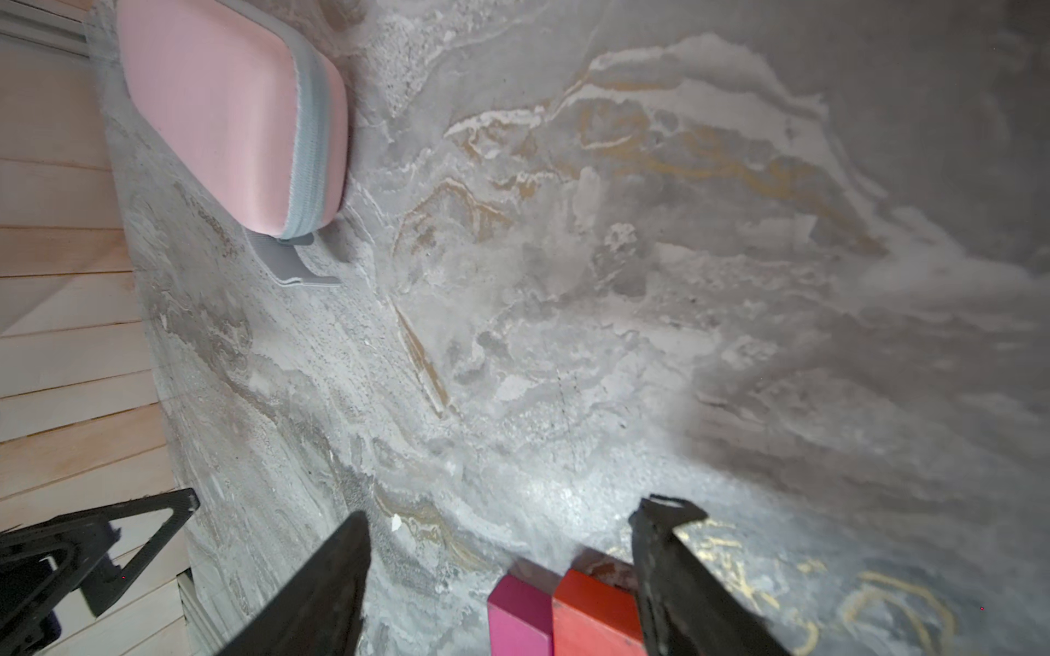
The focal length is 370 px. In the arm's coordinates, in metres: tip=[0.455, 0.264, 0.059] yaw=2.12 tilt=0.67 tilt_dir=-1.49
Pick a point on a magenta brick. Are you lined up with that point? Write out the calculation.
Magenta brick: at (519, 607)
Where the gripper would land if lowered vertically: (581, 455)
Error right in the image ≈ -0.019 m
Error up in the image ≈ -0.064 m
Image right, in the arm's axes = (cos(yaw), sin(yaw)) = (cos(2.12), sin(2.12)) = (-0.522, 0.853)
Image up, in the arm's axes = (-sin(yaw), cos(yaw)) = (-0.853, -0.522)
Move = error right × image right + error up × image up = -0.019 × (-0.522, 0.853) + (-0.064) × (-0.853, -0.522) = (0.065, 0.017) m
Target = tip + move = (0.455, 0.264) + (0.065, 0.017) = (0.520, 0.281) m
Distance to move = √(0.065² + 0.017²) = 0.067 m
Lined up (within 0.02 m)? 0.067 ≥ 0.02, so no
